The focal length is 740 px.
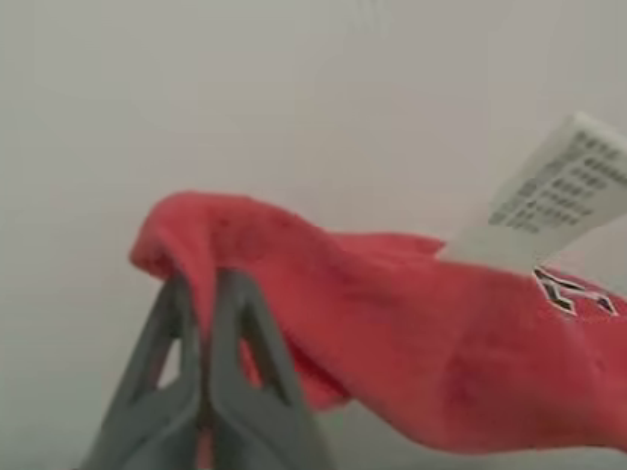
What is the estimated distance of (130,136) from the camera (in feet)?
1.114

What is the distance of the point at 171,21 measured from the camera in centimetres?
32.2

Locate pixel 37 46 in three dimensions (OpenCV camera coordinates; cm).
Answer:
(-12.0, -8.3, 30.7)

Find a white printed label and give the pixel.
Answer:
[568,189]

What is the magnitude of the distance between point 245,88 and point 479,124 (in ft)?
0.420

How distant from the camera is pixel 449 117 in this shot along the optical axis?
0.391m

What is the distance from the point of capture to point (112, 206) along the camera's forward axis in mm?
353

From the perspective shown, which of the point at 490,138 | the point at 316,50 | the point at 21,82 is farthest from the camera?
the point at 490,138

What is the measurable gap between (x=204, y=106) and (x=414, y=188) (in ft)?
0.410

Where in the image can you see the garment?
(515, 358)

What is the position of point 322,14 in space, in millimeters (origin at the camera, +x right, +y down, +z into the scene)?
(3, -102, 344)

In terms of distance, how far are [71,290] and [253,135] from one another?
122 millimetres

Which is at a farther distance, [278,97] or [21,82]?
[278,97]

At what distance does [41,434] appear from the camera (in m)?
0.404

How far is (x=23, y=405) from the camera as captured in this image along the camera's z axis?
39.1 centimetres

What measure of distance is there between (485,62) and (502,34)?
0.015m

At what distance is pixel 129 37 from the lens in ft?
1.046

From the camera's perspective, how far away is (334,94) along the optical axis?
0.365 meters

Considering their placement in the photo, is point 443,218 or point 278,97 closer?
point 278,97
